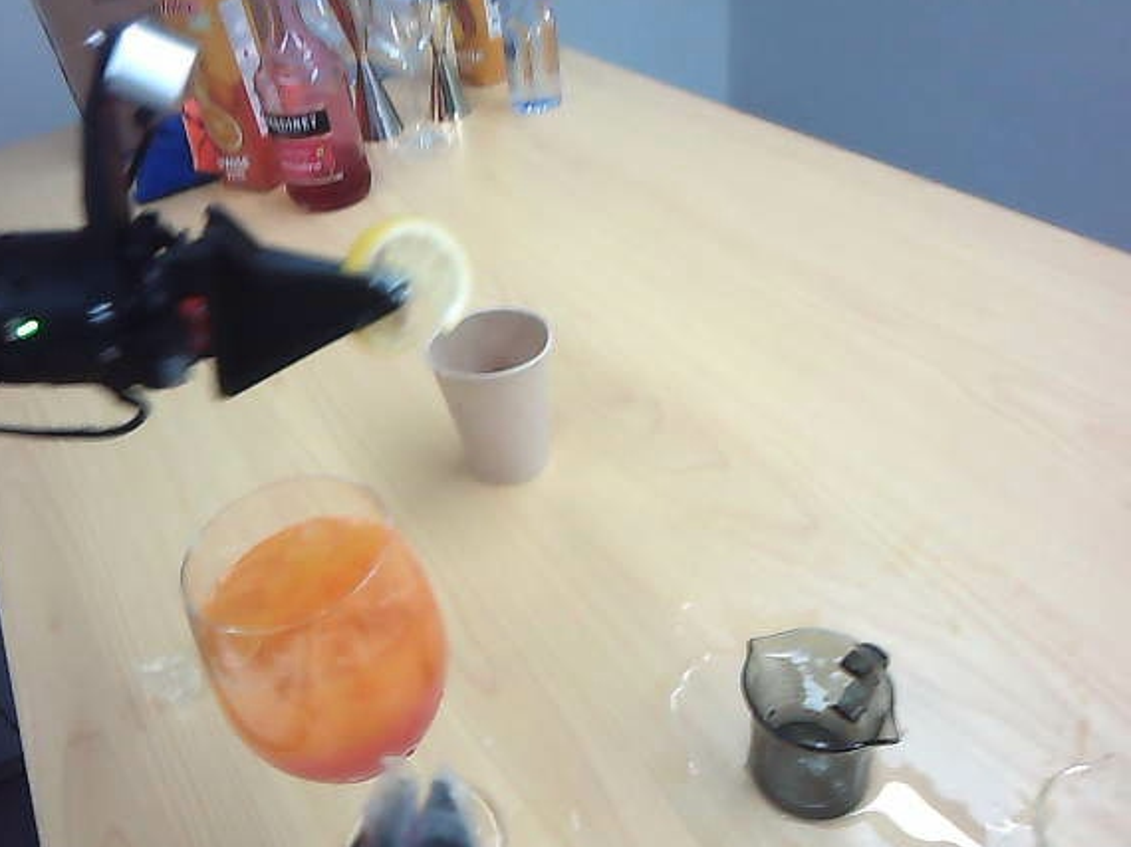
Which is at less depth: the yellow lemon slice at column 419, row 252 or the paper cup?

the yellow lemon slice

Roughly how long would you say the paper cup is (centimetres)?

about 10.7 cm

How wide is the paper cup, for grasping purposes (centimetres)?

about 6.3 cm

